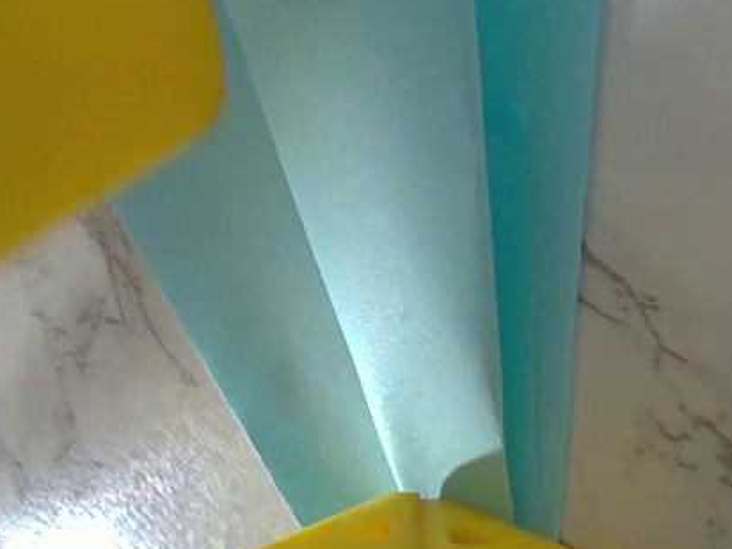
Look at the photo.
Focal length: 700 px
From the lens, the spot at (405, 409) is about 3.7in away.
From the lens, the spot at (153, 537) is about 5.4in away.
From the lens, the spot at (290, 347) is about 4.2in away.
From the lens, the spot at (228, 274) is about 4.5in away.
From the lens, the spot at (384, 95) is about 3.5in away.
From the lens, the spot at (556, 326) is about 3.1in away.
